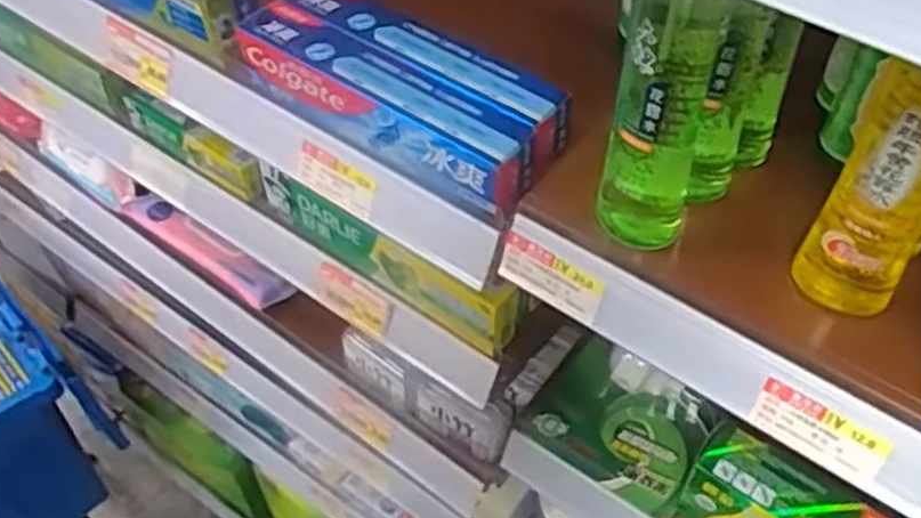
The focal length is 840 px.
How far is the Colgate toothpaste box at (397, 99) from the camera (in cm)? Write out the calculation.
Edge pixels: (240, 23), (523, 192)
True size: about 20.5 cm
Size in the image = sqrt((523 - 240)^2 + (192 - 23)^2) = 330 px
Distance from the camera = focal length * true size / size in the image = 840 * 20.5 / 330 = 52.2 cm
